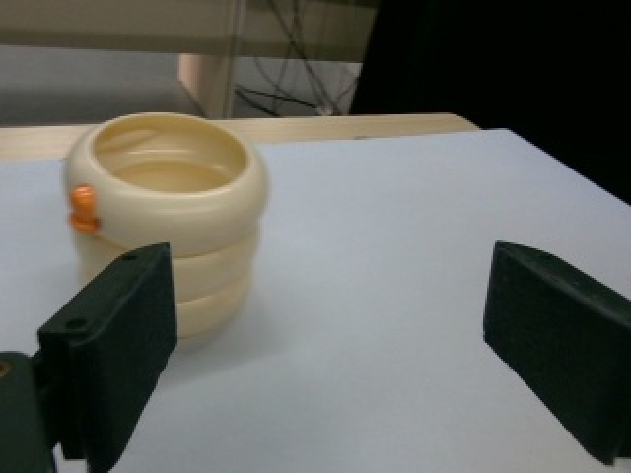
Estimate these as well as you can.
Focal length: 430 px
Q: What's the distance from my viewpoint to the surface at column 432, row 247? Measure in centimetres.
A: 39.0 centimetres
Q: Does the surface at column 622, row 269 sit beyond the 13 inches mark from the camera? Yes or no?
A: yes
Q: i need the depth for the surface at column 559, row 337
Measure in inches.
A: 3.2 inches
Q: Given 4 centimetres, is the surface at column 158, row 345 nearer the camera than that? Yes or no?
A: no
